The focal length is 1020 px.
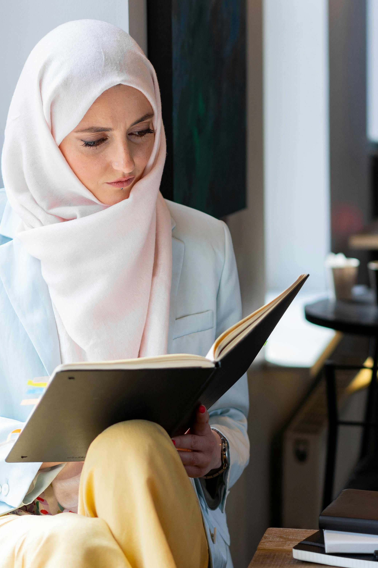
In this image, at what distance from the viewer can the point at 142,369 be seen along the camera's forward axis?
1083 mm

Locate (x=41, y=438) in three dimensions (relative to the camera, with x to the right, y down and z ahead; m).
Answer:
(-0.17, 0.18, 1.17)

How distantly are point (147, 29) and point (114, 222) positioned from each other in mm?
517

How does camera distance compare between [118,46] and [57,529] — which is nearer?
[57,529]

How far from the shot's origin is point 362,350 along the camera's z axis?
4.80 m

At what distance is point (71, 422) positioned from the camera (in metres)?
1.16

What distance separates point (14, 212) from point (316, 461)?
67.6 inches

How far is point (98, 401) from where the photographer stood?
113cm

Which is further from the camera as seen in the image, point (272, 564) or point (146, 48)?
point (146, 48)

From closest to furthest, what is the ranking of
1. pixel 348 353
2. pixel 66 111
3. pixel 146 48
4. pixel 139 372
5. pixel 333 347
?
pixel 139 372 → pixel 66 111 → pixel 146 48 → pixel 333 347 → pixel 348 353

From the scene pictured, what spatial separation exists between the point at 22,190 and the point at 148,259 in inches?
8.5

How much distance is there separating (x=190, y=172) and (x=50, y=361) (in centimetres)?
65

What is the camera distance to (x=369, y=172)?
212 inches

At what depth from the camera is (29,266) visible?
1.52 m

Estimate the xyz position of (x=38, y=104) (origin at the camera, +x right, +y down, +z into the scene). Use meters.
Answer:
(-0.22, -0.26, 1.49)

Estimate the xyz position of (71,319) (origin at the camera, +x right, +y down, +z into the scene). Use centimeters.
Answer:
(-17, 5, 151)

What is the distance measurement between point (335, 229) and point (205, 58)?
82.4 inches

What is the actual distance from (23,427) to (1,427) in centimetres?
28

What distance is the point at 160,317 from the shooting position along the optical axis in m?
1.55

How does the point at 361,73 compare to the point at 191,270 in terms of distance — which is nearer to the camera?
the point at 191,270

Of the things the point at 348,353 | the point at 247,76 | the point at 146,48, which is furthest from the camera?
the point at 348,353

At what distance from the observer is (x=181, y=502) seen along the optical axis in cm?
120

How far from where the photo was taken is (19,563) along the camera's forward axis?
47.2 inches
